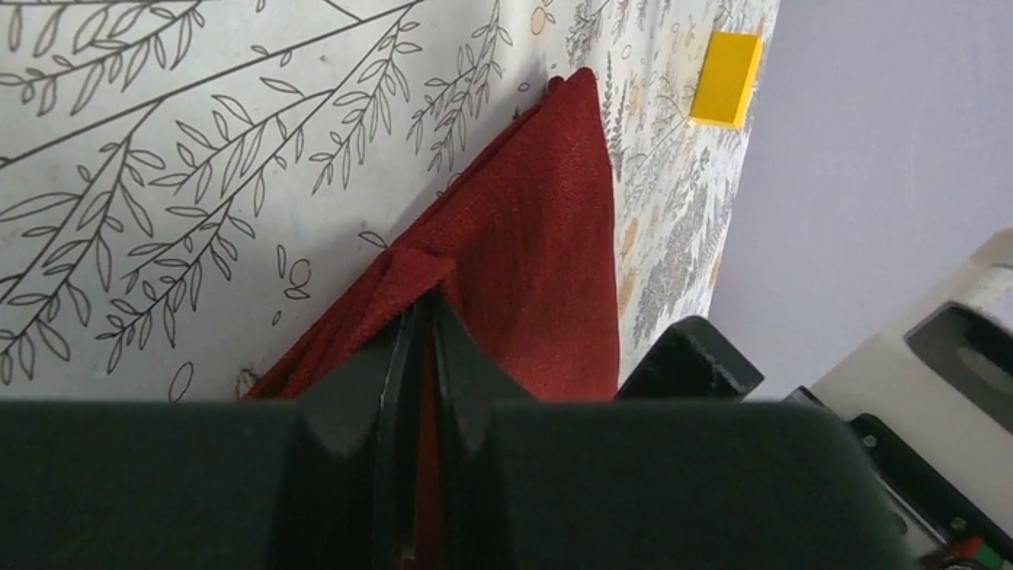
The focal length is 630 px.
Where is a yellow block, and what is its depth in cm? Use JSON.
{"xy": [733, 57], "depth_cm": 35.2}
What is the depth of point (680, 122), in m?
0.350
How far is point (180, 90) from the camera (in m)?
0.093
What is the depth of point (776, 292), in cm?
68.8
